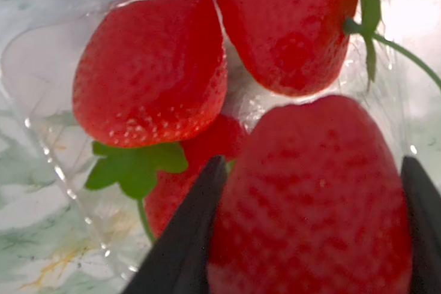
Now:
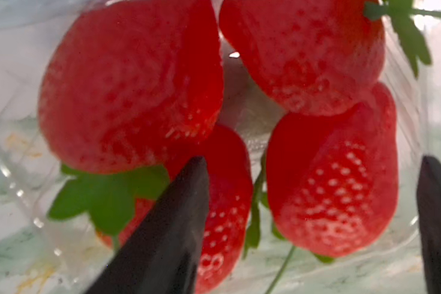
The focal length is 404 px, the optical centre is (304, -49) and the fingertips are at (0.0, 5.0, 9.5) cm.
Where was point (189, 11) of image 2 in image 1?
[193, 8]
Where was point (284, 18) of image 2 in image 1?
[272, 12]
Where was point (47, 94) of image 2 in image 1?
[80, 84]
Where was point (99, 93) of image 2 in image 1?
[124, 79]
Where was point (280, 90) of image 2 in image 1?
[270, 76]
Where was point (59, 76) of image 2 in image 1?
[89, 68]
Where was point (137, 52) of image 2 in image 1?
[153, 44]
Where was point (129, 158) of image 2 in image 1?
[151, 134]
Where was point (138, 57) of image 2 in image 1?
[154, 48]
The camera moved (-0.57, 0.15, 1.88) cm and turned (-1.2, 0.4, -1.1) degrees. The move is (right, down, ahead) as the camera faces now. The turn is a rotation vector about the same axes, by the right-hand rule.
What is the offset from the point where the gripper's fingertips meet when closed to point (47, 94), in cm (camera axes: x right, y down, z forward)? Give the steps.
Same point in image 1: (80, 84)
Lens distortion: small, but non-square pixels can throw off triangulation
Estimated depth: about 9.4 cm
Right of the camera: about -6.0 cm
Down from the camera: about 3.1 cm
Offset = (right, down, depth) - fingertips = (-6.0, 3.1, 9.4) - (0.0, 5.0, 9.5) = (-6.0, -1.9, -0.1) cm
Is that point where the fingertips would close? no
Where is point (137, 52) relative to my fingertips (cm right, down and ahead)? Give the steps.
Same point in image 1: (153, 44)
Lens distortion: small, but non-square pixels can throw off triangulation
Estimated depth: about 9.0 cm
Right of the camera: about -3.7 cm
Down from the camera: about 2.1 cm
Offset = (right, down, depth) - fingertips = (-3.7, 2.1, 9.0) - (0.0, 5.0, 9.5) = (-3.7, -2.9, -0.5) cm
Is that point where the fingertips would close? no
